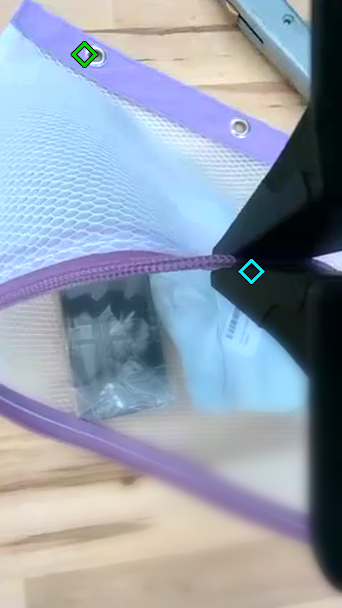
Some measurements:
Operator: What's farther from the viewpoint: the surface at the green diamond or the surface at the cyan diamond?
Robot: surface at the green diamond
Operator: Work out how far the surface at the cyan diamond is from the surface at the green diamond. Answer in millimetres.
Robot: 241
